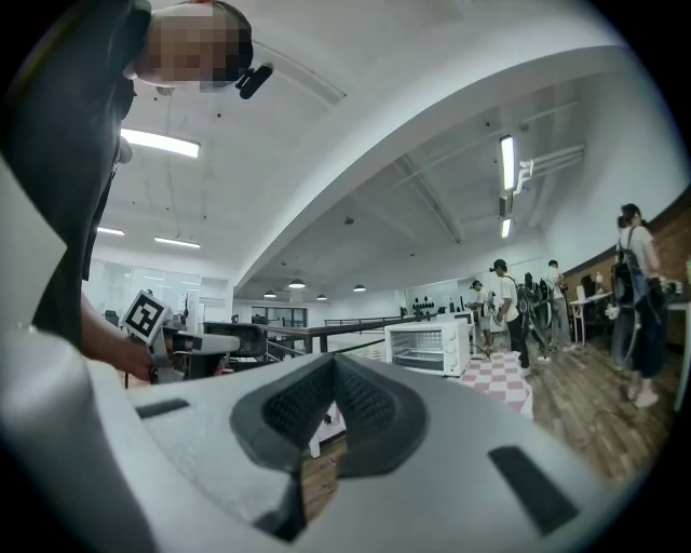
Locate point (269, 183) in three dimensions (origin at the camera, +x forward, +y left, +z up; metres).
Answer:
(2.818, 1.341, 1.818)

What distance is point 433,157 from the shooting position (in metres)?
2.136

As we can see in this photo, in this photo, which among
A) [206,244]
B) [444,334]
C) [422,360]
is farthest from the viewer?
[206,244]

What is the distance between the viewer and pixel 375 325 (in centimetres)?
187.7

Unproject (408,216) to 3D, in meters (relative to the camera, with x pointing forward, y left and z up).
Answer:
(3.993, -1.884, 1.570)

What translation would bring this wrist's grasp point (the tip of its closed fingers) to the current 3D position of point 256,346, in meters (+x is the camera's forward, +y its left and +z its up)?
(0.657, 0.418, -0.317)

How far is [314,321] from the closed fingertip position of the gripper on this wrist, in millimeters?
7226

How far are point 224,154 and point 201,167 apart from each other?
2.006 feet

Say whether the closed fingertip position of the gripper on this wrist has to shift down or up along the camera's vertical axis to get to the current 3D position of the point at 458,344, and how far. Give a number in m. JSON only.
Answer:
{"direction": "down", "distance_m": 0.256}

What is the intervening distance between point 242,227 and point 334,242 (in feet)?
9.402

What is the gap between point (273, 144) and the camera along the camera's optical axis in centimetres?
203.6

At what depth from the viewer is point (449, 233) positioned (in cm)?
454.5

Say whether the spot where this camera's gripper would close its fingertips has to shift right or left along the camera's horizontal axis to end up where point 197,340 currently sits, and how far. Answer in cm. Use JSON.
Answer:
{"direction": "left", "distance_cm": 20.0}

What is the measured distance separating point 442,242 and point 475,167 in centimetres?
360.6

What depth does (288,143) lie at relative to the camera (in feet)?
6.723

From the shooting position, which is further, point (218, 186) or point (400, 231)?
point (400, 231)

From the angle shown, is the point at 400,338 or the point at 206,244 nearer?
the point at 400,338

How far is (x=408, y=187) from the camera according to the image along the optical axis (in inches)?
117.00

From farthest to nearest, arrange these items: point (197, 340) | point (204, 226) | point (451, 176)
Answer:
point (204, 226) > point (451, 176) > point (197, 340)

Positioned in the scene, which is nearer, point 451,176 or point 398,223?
point 451,176

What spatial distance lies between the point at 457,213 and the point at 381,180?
2.410m

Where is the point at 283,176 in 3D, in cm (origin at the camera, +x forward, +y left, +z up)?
(268.9, 101.2, 184.8)

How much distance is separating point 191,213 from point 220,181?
163.7 cm

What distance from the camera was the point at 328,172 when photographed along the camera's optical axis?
134.1 centimetres

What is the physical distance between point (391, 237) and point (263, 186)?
3.977m

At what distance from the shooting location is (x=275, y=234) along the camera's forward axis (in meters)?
2.125

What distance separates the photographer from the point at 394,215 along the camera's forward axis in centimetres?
397.2
